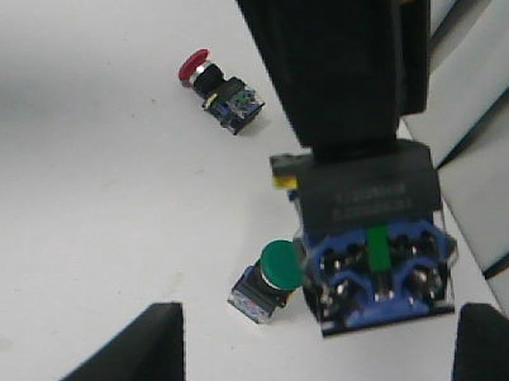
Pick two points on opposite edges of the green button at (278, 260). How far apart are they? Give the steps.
Actual size: about 3.9 cm
Edges: (272, 241), (288, 290)
Apparent size = sqrt((288 - 272)^2 + (290 - 241)^2) = 52 px
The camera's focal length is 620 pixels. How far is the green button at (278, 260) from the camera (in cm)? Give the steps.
Depth = focal length * actual size / apparent size = 620 * 3.9 / 52 = 46.5 cm
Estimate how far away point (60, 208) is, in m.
0.481
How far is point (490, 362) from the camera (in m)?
0.097
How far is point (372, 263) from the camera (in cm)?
14.0
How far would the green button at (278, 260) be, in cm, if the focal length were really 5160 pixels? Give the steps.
Depth = focal length * actual size / apparent size = 5160 * 3.9 / 52 = 387.0 cm
